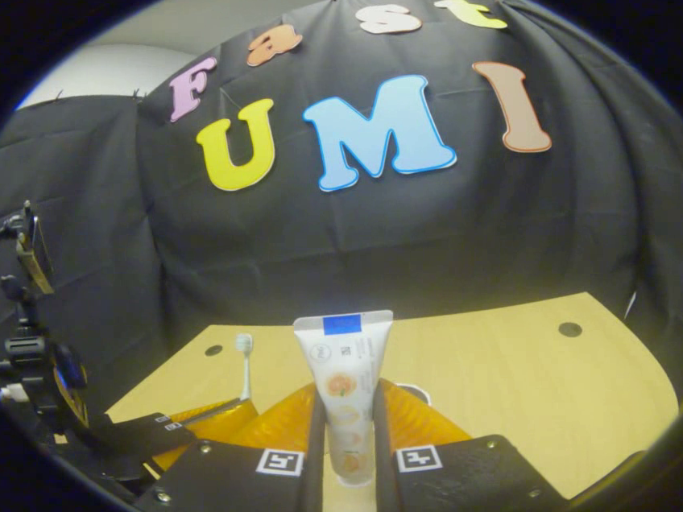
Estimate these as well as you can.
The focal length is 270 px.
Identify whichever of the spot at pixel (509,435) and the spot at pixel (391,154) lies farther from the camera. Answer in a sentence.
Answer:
The spot at pixel (391,154) is farther.
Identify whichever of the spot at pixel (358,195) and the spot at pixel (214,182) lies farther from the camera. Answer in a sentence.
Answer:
The spot at pixel (214,182) is farther.
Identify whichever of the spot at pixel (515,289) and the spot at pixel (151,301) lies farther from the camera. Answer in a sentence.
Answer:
The spot at pixel (151,301) is farther.
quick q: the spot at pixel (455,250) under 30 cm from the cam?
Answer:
No
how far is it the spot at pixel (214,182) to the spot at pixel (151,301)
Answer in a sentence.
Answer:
I get 56.7 cm.
